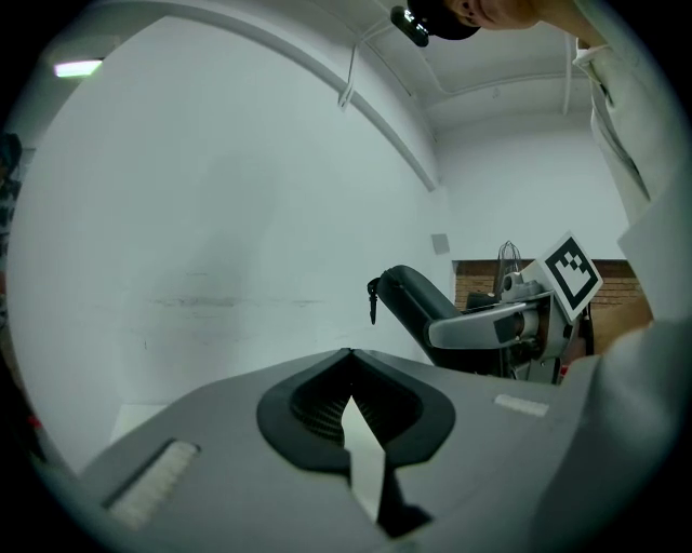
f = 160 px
Q1. Judging by depth only, is pixel (319, 304) nearer to the viewer than pixel (214, 197)? Format: JSON
A1. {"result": false}

Q2. Which is at less depth: pixel (269, 244) or pixel (332, 231)? Format: JSON
A2. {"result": "pixel (269, 244)"}

Q3. Can you measure pixel (214, 197) to pixel (269, 244) in inches? Format: JSON
A3. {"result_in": 7.5}

Q4. Give me the difference in range between pixel (369, 342) and pixel (347, 331), the first being farther. (Unit: inches) Format: JSON
A4. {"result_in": 4.1}

Q5. How far does the camera sit from pixel (387, 132) in inches? Format: JSON
A5. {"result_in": 32.5}

